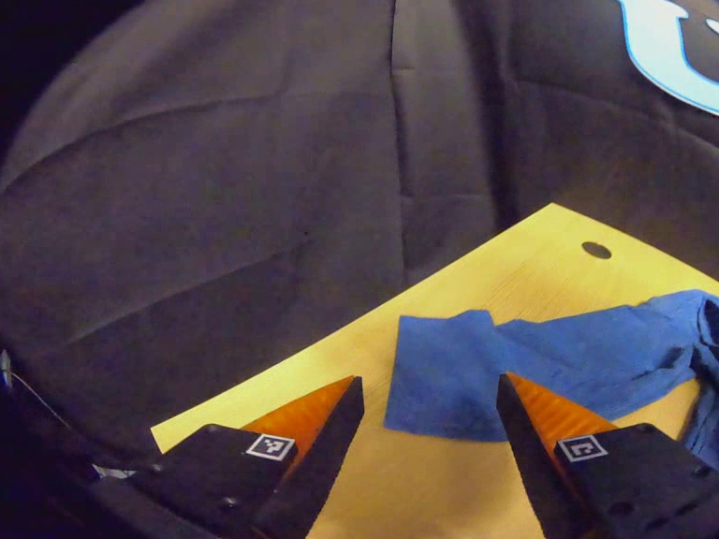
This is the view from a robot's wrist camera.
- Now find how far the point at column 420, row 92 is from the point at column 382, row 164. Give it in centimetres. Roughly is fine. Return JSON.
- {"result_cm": 21}
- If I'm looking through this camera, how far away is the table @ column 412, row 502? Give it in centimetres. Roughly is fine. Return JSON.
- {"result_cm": 13}
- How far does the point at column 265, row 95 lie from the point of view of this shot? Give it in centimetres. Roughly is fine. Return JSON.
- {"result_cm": 46}
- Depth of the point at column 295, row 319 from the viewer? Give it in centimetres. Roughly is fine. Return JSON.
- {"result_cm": 70}
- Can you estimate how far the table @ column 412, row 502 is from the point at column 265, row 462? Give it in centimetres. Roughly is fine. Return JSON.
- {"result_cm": 14}
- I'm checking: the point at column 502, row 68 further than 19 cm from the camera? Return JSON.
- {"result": true}
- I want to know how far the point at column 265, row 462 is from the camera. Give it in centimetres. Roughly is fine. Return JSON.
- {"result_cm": 7}
